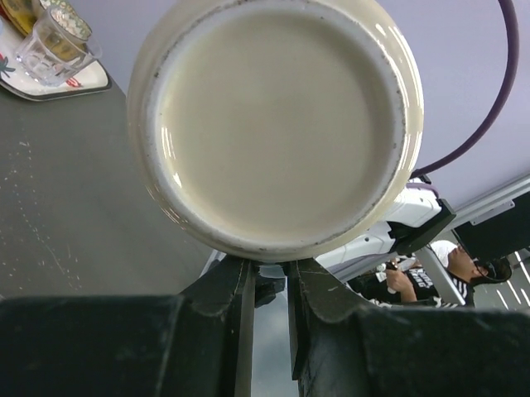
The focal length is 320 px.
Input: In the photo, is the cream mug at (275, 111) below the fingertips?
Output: no
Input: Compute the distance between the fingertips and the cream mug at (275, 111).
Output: ~7.0 centimetres
